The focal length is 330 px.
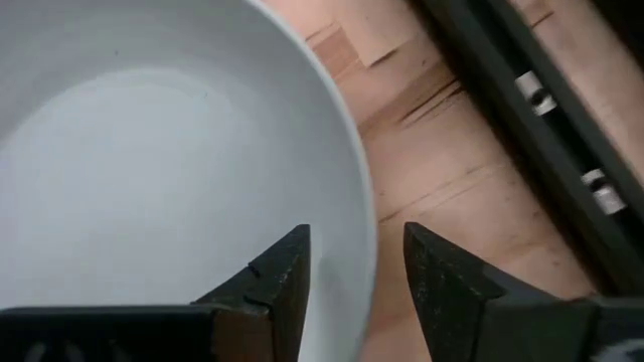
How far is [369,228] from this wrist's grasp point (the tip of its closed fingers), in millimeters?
5

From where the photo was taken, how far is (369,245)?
0.110 meters

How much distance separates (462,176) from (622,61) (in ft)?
0.230

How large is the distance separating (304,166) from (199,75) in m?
0.059

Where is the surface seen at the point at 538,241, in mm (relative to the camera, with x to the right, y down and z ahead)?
(77, 22, 117)

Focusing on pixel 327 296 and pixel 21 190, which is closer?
pixel 327 296

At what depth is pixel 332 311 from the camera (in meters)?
0.118

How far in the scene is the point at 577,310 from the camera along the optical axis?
1.57 inches

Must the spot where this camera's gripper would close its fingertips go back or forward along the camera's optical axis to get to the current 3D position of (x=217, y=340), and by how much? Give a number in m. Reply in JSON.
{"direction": "back", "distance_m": 0.072}

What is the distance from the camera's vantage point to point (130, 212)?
5.39 inches

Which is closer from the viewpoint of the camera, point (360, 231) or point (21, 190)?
point (360, 231)

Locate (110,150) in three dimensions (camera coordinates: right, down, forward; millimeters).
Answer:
(-93, -14, 139)

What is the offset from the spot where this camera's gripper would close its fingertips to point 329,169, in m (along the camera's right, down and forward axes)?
(-0.010, -0.023, 0.010)

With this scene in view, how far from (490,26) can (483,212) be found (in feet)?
0.212

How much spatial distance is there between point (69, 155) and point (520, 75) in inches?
7.13

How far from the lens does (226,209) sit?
0.132 metres

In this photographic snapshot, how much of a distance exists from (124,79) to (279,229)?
9.4 cm

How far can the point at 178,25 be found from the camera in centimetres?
13.0

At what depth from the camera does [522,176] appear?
0.392 ft

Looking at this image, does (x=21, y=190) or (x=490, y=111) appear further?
(x=21, y=190)

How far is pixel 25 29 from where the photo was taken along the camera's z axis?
5.23 inches

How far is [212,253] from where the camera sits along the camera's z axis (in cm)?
13.2

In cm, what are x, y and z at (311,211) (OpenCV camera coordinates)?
(-0.6, 1.1, 12.5)

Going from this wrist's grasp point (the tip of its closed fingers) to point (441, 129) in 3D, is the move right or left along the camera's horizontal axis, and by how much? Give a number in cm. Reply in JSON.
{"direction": "right", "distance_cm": 3.3}
